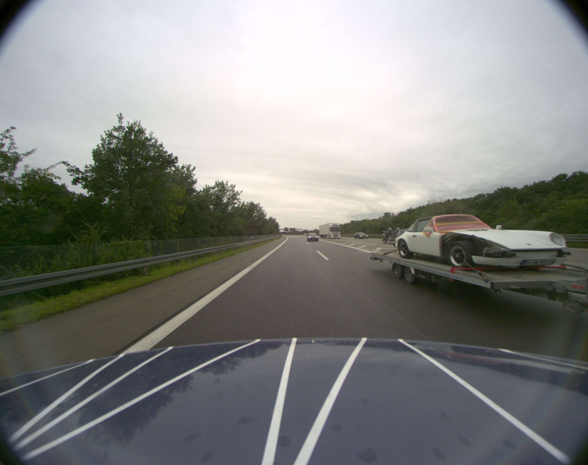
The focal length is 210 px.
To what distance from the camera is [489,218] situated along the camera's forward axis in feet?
11.3

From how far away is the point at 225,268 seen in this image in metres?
10.6

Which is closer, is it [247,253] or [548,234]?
[548,234]

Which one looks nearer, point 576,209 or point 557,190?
point 576,209

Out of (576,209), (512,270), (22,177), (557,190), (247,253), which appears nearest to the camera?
(576,209)

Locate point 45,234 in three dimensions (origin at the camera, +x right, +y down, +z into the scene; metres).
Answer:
(-11.27, 0.00, 9.30)

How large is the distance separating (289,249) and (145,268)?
1375 centimetres

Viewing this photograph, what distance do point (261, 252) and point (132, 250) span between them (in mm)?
10034

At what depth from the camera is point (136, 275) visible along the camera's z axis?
31.1ft

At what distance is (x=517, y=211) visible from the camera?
302cm

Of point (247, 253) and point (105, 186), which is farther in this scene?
point (247, 253)

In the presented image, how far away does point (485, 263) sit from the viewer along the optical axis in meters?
3.49

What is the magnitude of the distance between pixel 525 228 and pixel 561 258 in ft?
1.78

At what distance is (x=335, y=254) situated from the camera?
14935mm

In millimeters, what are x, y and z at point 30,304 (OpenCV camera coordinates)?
(-7667, 2011, 5981)

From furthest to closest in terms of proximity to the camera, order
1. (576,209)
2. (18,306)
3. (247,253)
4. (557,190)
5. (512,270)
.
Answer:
(247,253) → (18,306) → (512,270) → (557,190) → (576,209)

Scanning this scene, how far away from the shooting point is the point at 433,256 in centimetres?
582

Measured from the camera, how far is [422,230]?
753 cm

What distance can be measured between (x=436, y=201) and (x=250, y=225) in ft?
140

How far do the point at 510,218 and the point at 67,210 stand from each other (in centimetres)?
1585

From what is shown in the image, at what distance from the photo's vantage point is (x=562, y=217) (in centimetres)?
249

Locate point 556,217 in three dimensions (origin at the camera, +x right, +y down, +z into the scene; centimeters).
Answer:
(323, -21, 255)

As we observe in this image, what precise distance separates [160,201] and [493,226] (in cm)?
1455
